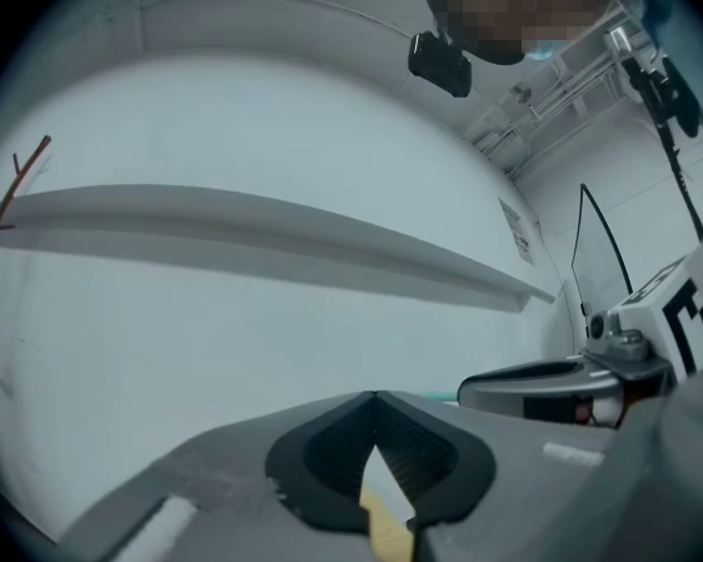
distance from camera to the small pale notice at x=514, y=229?
Answer: Its depth is about 117.0 centimetres.
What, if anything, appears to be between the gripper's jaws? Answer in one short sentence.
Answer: A yellowish, flat-looking item appears between the jaws.
Depth estimate for the point at x=480, y=199, please.
Answer: About 96.8 centimetres from the camera.
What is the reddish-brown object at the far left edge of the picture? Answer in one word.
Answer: Branch
The point at x=368, y=158 further away than the wall at x=277, y=333? Answer yes or no.
Answer: Yes.
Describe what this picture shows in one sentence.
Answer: A wide-angle view from a gripper's camera shows a white room with a long ledge along the wall, pipes near the ceiling, a second gripper-like device at the right, and part of a blurred-out face at the top.
